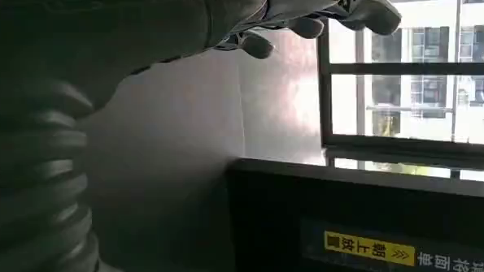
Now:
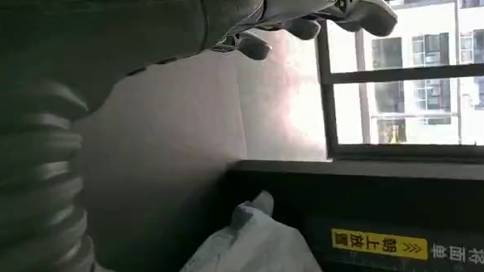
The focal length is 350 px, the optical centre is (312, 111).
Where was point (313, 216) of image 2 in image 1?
[307, 218]
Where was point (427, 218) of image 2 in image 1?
[416, 228]
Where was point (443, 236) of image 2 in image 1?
[430, 245]
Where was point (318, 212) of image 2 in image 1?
[312, 214]
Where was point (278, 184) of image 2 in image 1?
[275, 185]
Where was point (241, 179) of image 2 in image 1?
[240, 178]
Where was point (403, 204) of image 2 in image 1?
[395, 213]
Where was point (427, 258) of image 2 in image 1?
[413, 265]
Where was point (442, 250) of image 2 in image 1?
[429, 258]
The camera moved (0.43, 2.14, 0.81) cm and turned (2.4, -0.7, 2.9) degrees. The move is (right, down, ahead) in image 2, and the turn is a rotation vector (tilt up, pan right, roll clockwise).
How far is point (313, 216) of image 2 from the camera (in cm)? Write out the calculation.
Same point in image 1: (307, 218)
Lens distortion: small
Without the rotation = (307, 218) rotated by (-2.4, 0.7, -2.9) degrees = (317, 234)
Shift in y = 234 − 216 = 18 px
Pixels from centre = 234 − 111 = 123 px
Depth = (focal length × move down − pixels from centre × move ahead) ÷ shift = (350 × 2.14 − 123 × 0.81) ÷ 18 = (749 − 99.63) ÷ 18 = 649.37 ÷ 18 = 36.1 cm
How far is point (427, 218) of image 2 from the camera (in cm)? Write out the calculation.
Same point in image 1: (416, 228)
Lens distortion: small
Without the rotation = (416, 228) rotated by (-2.4, 0.7, -2.9) degrees = (429, 239)
Shift in y = 239 − 218 = 21 px
Pixels from centre = 239 − 111 = 128 px
Depth = (focal length × move down − pixels from centre × move ahead) ÷ shift = (350 × 2.14 − 128 × 0.81) ÷ 21 = (749 − 103.68) ÷ 21 = 645.32 ÷ 21 = 30.7 cm
